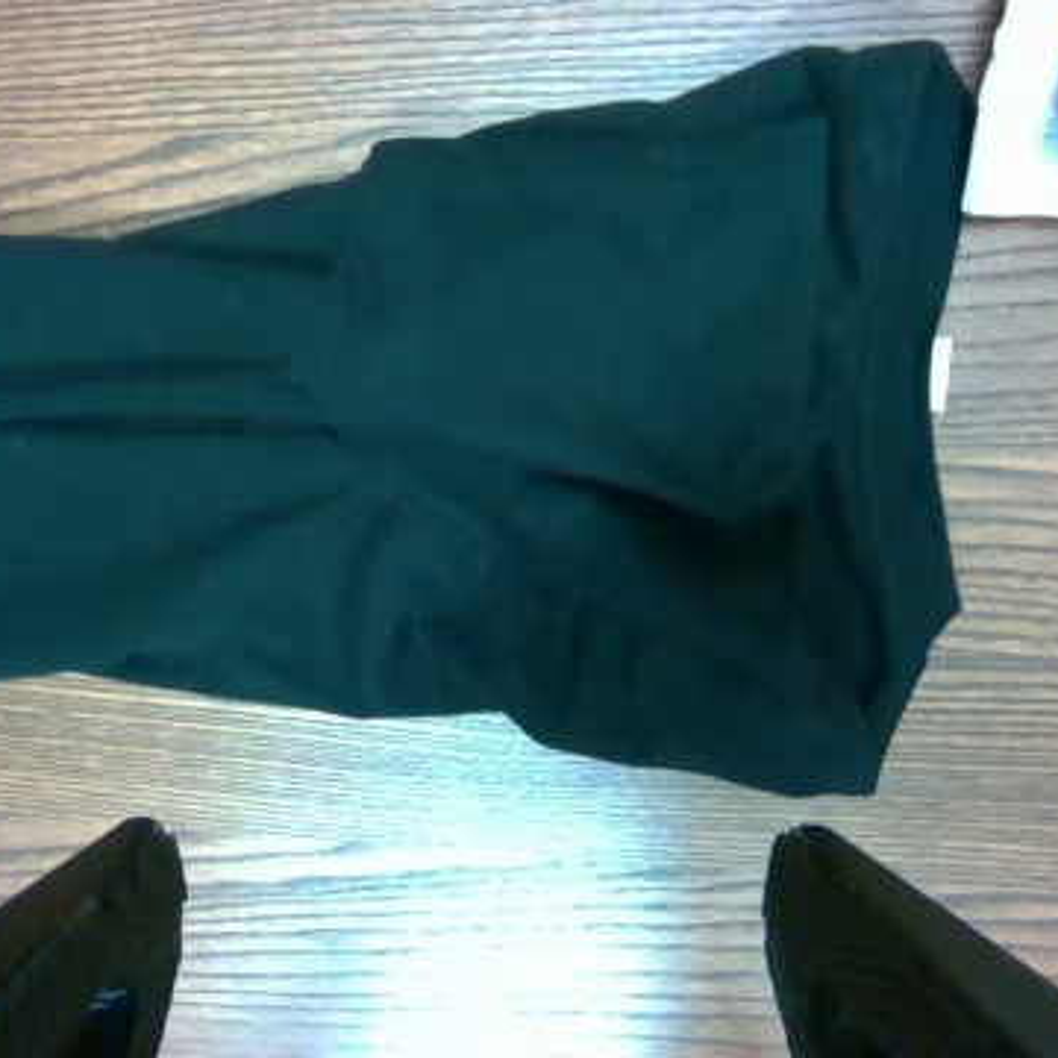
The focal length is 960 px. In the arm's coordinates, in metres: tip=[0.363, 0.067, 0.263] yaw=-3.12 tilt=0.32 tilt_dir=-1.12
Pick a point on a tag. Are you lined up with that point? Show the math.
Tag: pixel (938, 348)
Spot straight below the gripper: (571, 521)
Gap right in the image ≈ 0.127 m
Gap up in the image ≈ 0.063 m
Image right, in the arm's axes = (cos(yaw), sin(yaw)) = (cos(-3.12), sin(-3.12)) = (-1.000, -0.022)
Image up, in the arm's axes = (-sin(yaw), cos(yaw)) = (0.022, -1.000)
Move = gap right · image right + gap up · image up = 0.127 · (-1.000, -0.022) + 0.063 · (0.022, -1.000) = (-0.126, -0.066) m
New position = tip + move = (0.363, 0.067) + (-0.126, -0.066) = (0.237, 0.001) m
Distance to move = √((-0.126)² + (-0.066)²) = 0.142 m
Lined up (within 0.02 m)? 0.142 ≥ 0.02, so no
